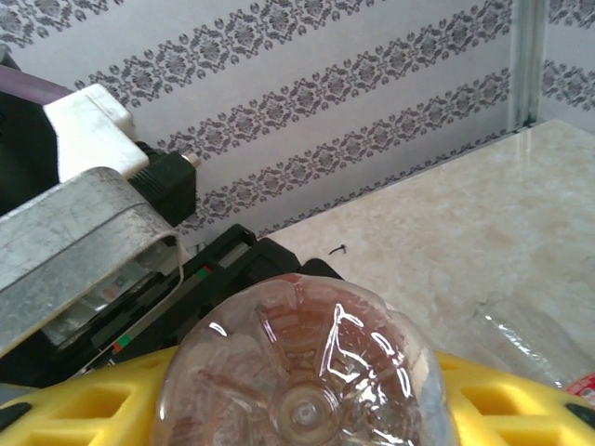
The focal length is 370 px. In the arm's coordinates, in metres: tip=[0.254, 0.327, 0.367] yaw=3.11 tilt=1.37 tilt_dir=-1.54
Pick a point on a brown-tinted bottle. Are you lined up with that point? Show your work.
Brown-tinted bottle: pixel (302, 362)
Going straight down, the gripper lands at: (300, 365)
Error right in the image ≈ 0.007 m
Error up in the image ≈ -0.013 m
Image right, in the arm's axes = (cos(yaw), sin(yaw)) = (cos(3.11), sin(3.11)) = (-1.000, 0.032)
Image up, in the arm's axes = (-sin(yaw), cos(yaw)) = (-0.032, -1.000)
Move = error right · image right + error up · image up = 0.007 · (-1.000, 0.032) + (-0.013) · (-0.032, -1.000) = (-0.007, 0.013) m
Goal = tip + move = (0.254, 0.327) + (-0.007, 0.013) = (0.247, 0.340) m
Length of the move = √((-0.007)² + 0.013²) = 0.015 m
Lined up (within 0.02 m)? 0.015 < 0.02, so yes
